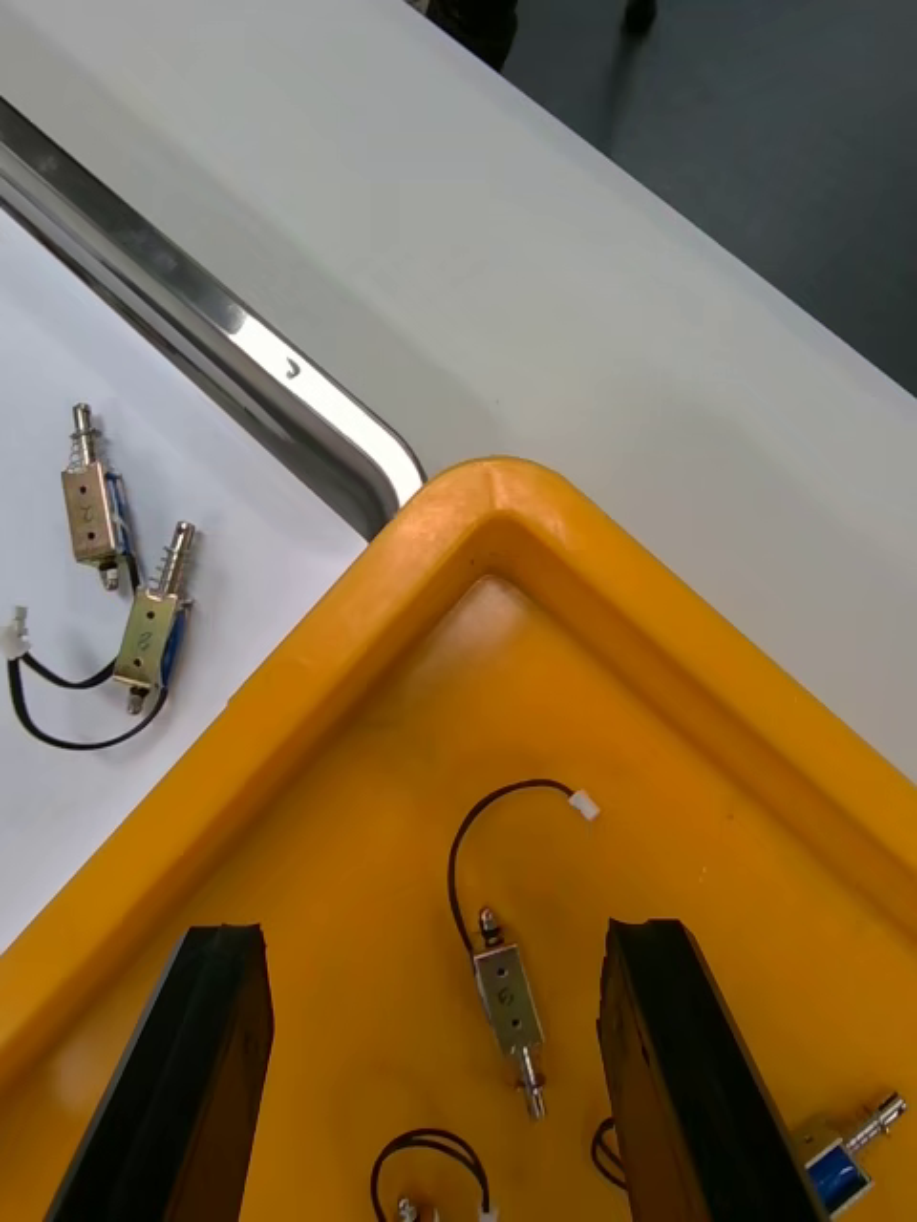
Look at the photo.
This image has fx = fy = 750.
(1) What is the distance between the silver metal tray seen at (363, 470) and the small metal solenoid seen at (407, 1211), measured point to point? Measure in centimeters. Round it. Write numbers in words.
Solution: Twenty-three centimetres.
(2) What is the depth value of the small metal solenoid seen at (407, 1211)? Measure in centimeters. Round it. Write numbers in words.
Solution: Twenty-three centimetres.
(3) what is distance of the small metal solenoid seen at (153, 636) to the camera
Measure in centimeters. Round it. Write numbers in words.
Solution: Twenty-four centimetres.
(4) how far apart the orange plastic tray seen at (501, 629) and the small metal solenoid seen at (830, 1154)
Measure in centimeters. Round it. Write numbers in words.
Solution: Eighteen centimetres.
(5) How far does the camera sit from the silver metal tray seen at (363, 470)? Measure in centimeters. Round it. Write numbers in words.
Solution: Twenty-three centimetres.
